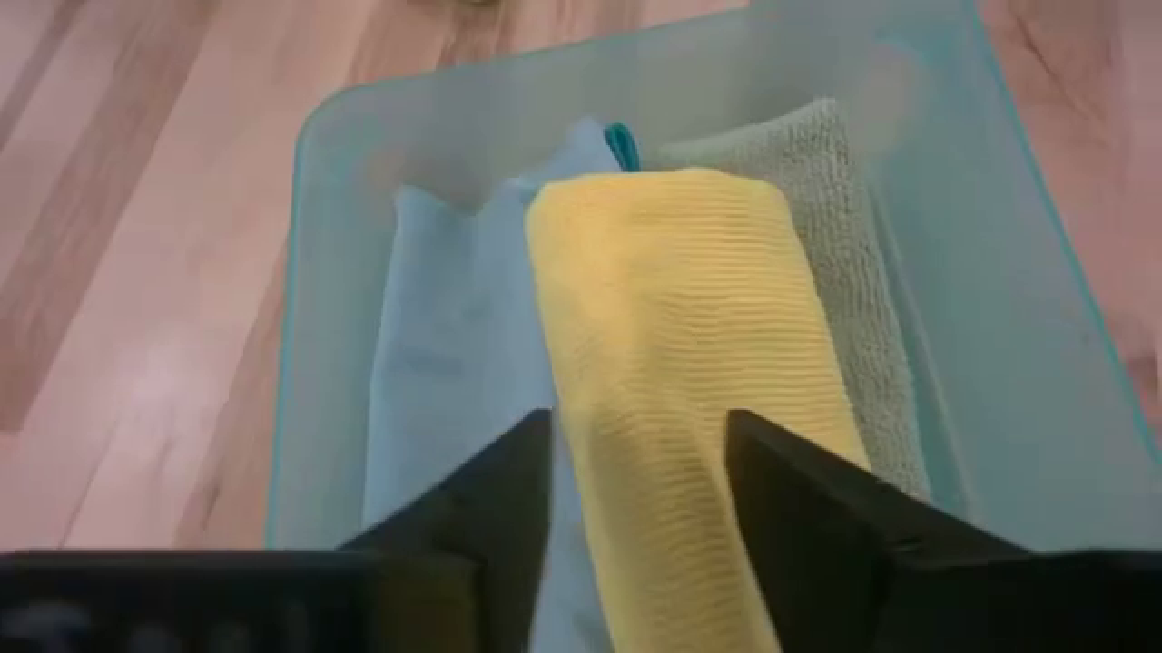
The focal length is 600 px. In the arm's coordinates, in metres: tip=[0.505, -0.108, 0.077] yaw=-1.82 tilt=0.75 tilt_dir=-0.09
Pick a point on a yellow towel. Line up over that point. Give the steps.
Yellow towel: at (681, 345)
Spot straight below the gripper: (641, 430)
Error right in the image ~ 0.008 m
Error up in the image ~ 0.017 m
Image right, in the arm's axes = (cos(yaw), sin(yaw)) = (cos(-1.82), sin(-1.82)) = (-0.247, -0.969)
Image up, in the arm's axes = (-sin(yaw), cos(yaw)) = (0.969, -0.247)
Move = error right * image right + error up * image up = 0.008 * (-0.247, -0.969) + 0.017 * (0.969, -0.247) = (0.014, -0.012) m
New position = tip + move = (0.505, -0.108) + (0.014, -0.012) = (0.519, -0.120) m
Distance to move = sqrt(0.014**2 + (-0.012)**2) = 0.018 m
Lined up before moving (within 0.02 m)? 0.018 < 0.02, so yes
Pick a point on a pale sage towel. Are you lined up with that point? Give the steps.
Pale sage towel: at (845, 236)
Spot straight below the gripper: (641, 430)
Error right in the image ~ 0.055 m
Error up in the image ~ 0.060 m
Image right, in the arm's axes = (cos(yaw), sin(yaw)) = (cos(-1.82), sin(-1.82)) = (-0.247, -0.969)
Image up, in the arm's axes = (-sin(yaw), cos(yaw)) = (0.969, -0.247)
Move = error right * image right + error up * image up = 0.055 * (-0.247, -0.969) + 0.060 * (0.969, -0.247) = (0.045, -0.068) m
New position = tip + move = (0.505, -0.108) + (0.045, -0.068) = (0.550, -0.176) m
Distance to move = sqrt(0.045**2 + (-0.068)**2) = 0.082 m
Lined up (within 0.02 m)? 0.082 >= 0.02, so no
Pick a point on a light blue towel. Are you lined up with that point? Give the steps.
Light blue towel: at (445, 363)
Spot straight below the gripper: (641, 430)
Error right in the image ~ -0.058 m
Error up in the image ~ 0.031 m
Image right, in the arm's axes = (cos(yaw), sin(yaw)) = (cos(-1.82), sin(-1.82)) = (-0.247, -0.969)
Image up, in the arm's axes = (-sin(yaw), cos(yaw)) = (0.969, -0.247)
Move = error right * image right + error up * image up = -0.058 * (-0.247, -0.969) + 0.031 * (0.969, -0.247) = (0.044, 0.049) m
New position = tip + move = (0.505, -0.108) + (0.044, 0.049) = (0.549, -0.059) m
Distance to move = sqrt(0.044**2 + 0.049**2) = 0.066 m
Lined up (within 0.02 m)? 0.066 >= 0.02, so no
